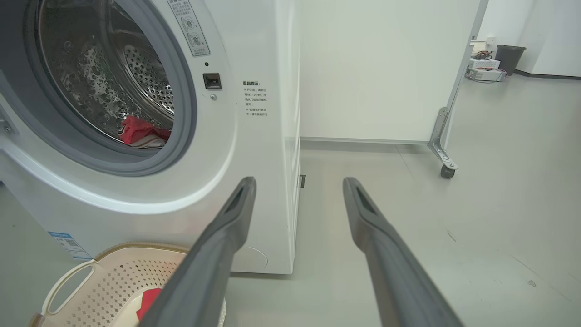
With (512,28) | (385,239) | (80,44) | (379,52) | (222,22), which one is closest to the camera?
(385,239)

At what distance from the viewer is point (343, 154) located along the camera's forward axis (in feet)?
3.148

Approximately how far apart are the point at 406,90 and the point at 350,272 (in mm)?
640

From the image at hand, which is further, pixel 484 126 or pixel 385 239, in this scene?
pixel 484 126

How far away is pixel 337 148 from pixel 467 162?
52.6cm

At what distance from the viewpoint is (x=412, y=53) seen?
2.349ft

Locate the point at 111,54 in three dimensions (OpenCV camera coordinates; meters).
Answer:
(-0.456, -0.274, 0.558)

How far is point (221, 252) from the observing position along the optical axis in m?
0.066

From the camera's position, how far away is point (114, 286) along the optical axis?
429mm

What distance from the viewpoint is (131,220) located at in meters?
0.415

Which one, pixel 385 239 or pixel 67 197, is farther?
pixel 67 197

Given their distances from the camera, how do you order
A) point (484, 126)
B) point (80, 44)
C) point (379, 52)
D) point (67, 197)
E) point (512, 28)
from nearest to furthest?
point (67, 197) < point (80, 44) < point (379, 52) < point (484, 126) < point (512, 28)

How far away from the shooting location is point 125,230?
0.433 meters

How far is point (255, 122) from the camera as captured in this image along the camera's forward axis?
287mm

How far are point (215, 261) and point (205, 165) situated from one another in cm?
30.8

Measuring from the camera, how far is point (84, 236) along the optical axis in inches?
18.02

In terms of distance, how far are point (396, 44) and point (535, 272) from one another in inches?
28.31

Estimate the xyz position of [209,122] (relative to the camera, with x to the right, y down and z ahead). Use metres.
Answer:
(-0.110, -0.053, 0.310)

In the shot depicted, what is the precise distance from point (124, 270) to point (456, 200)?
3.032 ft

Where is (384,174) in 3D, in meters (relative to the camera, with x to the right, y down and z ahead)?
(0.357, 0.050, 0.835)

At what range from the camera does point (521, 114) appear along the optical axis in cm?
131.0

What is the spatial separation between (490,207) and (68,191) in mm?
1078

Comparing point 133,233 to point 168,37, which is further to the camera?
point 133,233
